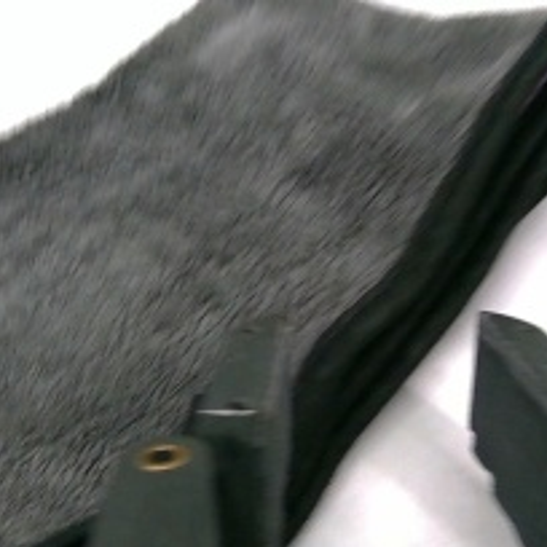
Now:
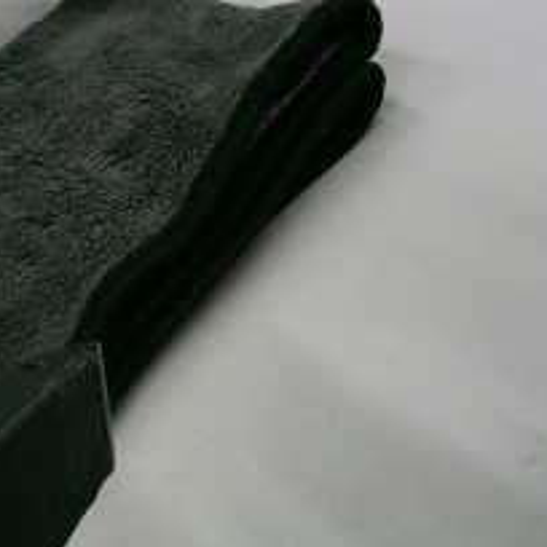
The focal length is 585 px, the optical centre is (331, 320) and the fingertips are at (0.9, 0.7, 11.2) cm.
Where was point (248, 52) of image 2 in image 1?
[448, 69]
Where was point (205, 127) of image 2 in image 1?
[425, 155]
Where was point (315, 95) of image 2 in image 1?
[543, 124]
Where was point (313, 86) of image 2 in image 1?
[538, 111]
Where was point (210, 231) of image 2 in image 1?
[437, 280]
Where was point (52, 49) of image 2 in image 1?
[197, 53]
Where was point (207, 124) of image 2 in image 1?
[428, 152]
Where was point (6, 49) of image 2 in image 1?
[142, 51]
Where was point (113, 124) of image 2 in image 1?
[298, 140]
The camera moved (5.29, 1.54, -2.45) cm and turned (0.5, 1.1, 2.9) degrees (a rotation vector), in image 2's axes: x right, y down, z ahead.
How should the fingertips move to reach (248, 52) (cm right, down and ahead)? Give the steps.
Match in image 1: (448, 69)
Lens distortion: small
With the camera's turn undone = (448, 69) rotated by (-0.5, -1.1, -2.9) degrees = (423, 71)
Shift in x = 423 - 248 = 175 px
Pixels from centre = 423 - 331 = 92 px
Depth = (focal length · move right - pixels from centre · move ahead) / shift = (585 · 5.29 - 92 · (-2.45)) / 175 = (3094.65 - (-225.4)) / 175 = 3320.05 / 175 = 19.0 cm
Right of the camera = (x - centre x) · depth / focal length = (248 - 331) · 19.0 / 585 = -2.7 cm
Down from the camera = (y - centre y) · depth / focal length = (52 - 320) · 19.0 / 585 = -8.7 cm
From the fingertips = (right, down, depth) - fingertips = (-2.7, -8.7, 19.0) - (0.9, 0.7, 11.2) = (-3.6, -9.4, 7.8) cm
Would the fingertips close on that exact spot? no
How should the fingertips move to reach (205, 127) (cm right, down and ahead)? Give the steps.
Match in image 1: (425, 155)
Lens distortion: small
With the camera's turn undone = (425, 155) rotated by (-0.5, -1.1, -2.9) degrees = (405, 157)
Shift in x = 405 - 205 = 200 px
Pixels from centre = 405 - 331 = 74 px
Depth = (focal length · move right - pixels from centre · move ahead) / shift = (585 · 5.29 - 74 · (-2.45)) / 200 = (3094.65 - (-181.3)) / 200 = 3275.95 / 200 = 16.4 cm
Right of the camera = (x - centre x) · depth / focal length = (205 - 331) · 16.4 / 585 = -3.5 cm
Down from the camera = (y - centre y) · depth / focal length = (127 - 320) · 16.4 / 585 = -5.4 cm
From the fingertips = (right, down, depth) - fingertips = (-3.5, -5.4, 16.4) - (0.9, 0.7, 11.2) = (-4.4, -6.1, 5.2) cm
Would the fingertips close on that exact spot? no
